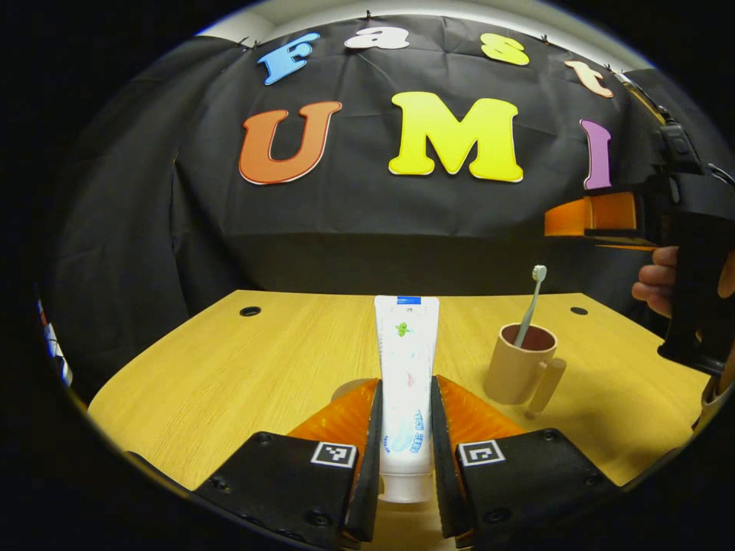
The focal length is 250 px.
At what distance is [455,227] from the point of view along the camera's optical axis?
532 millimetres

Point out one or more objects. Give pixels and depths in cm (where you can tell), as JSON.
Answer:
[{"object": "desktop", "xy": [227, 383], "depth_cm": 27.0}, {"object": "toothbrush", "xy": [531, 302]}, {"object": "toothpaste", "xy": [406, 383], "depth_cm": 12.3}, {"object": "cup", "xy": [520, 363], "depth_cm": 19.4}, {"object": "coaster", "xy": [347, 388]}]

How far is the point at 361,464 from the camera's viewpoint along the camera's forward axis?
0.061 meters

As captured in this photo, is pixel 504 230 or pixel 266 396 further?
pixel 504 230

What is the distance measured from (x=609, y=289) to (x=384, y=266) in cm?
74.4

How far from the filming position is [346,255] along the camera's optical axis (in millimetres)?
574

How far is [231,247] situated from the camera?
1.921ft

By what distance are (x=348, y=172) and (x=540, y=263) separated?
55.8 cm

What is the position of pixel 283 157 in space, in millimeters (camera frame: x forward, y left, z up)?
(526, 223, 333)

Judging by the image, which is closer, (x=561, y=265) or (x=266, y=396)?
(x=266, y=396)

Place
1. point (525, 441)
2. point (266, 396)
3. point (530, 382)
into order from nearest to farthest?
point (525, 441) → point (530, 382) → point (266, 396)

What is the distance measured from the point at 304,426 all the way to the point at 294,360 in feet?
0.896

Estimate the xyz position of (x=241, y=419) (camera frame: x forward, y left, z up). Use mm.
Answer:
(208, 155, -183)

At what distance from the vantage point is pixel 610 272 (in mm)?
490

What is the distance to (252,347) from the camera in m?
0.365

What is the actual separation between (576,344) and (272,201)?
0.739 m

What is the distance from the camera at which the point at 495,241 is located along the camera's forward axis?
53.2 centimetres

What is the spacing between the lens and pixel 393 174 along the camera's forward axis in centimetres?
52.1
